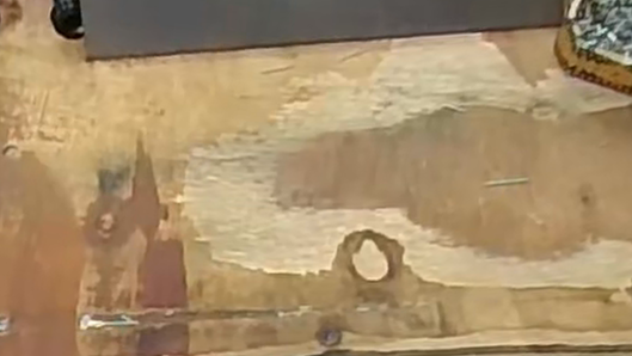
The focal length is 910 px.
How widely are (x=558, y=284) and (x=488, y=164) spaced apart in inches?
2.41

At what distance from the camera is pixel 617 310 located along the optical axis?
35.1 cm

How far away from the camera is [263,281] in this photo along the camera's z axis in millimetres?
356

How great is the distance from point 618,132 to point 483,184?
2.53 inches

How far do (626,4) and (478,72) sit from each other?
2.92 inches

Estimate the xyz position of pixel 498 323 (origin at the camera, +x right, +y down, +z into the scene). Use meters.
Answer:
(0.068, 0.055, 0.347)

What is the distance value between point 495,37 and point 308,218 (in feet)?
0.420

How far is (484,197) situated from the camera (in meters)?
0.381

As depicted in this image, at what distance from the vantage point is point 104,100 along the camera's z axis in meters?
0.407

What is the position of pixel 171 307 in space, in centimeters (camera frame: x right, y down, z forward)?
(-5.6, 5.0, 34.8)

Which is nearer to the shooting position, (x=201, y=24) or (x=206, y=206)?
(x=206, y=206)

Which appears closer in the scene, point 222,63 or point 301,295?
point 301,295

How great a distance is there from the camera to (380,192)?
38.3 centimetres

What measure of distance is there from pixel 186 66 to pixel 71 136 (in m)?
0.062

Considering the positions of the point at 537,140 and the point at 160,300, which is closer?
the point at 160,300

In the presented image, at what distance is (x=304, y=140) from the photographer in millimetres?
397

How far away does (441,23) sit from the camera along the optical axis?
0.432 metres

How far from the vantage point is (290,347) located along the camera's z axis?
1.122ft

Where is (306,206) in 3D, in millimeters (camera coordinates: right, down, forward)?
(-4, 12, 379)

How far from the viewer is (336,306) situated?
0.350 meters

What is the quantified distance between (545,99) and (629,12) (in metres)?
0.059
